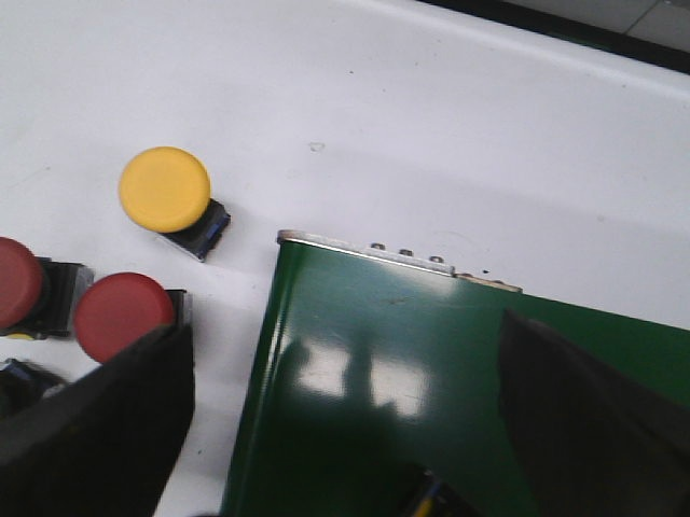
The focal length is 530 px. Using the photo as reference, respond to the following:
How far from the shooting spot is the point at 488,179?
32.9cm

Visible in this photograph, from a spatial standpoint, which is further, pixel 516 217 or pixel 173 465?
pixel 516 217

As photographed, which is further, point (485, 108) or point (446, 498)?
point (485, 108)

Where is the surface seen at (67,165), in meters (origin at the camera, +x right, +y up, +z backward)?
(-0.157, 0.039, -0.300)

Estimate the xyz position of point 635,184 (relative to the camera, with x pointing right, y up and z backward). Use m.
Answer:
(0.185, 0.032, -0.340)

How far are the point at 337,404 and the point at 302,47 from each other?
0.22 m

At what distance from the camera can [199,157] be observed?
0.31m

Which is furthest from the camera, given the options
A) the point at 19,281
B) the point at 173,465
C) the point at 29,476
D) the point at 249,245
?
the point at 249,245

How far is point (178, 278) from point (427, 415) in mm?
153

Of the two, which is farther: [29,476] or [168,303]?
[168,303]

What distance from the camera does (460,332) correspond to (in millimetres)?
235

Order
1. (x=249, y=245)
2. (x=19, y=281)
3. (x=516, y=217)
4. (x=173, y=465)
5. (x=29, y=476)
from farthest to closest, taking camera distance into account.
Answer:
(x=516, y=217)
(x=249, y=245)
(x=19, y=281)
(x=173, y=465)
(x=29, y=476)

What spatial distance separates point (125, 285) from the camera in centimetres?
21.8

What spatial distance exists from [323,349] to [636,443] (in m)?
0.16

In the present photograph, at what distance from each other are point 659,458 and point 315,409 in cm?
16.8

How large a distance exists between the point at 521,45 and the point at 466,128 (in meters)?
0.07

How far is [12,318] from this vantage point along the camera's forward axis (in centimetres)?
21.2

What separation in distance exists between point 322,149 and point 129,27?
0.14 m

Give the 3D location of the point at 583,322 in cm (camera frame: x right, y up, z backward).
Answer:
(10.8, -4.0, -24.1)

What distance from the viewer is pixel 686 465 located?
6.4 centimetres

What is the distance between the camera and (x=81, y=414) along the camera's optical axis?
7.4 centimetres

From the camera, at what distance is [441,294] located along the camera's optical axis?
0.24 meters

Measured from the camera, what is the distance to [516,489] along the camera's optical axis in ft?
0.73
